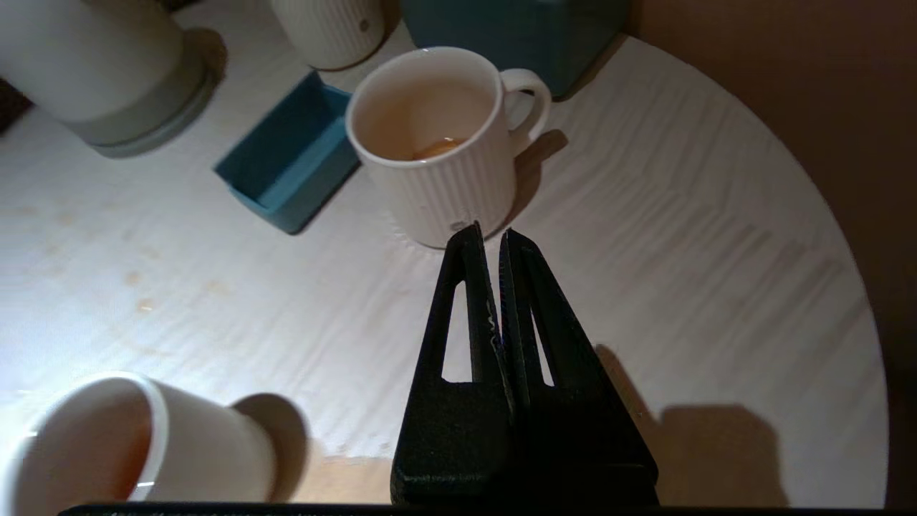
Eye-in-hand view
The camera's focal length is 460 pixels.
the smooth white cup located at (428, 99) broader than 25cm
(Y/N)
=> N.
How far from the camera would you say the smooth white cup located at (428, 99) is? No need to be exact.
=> 31cm.
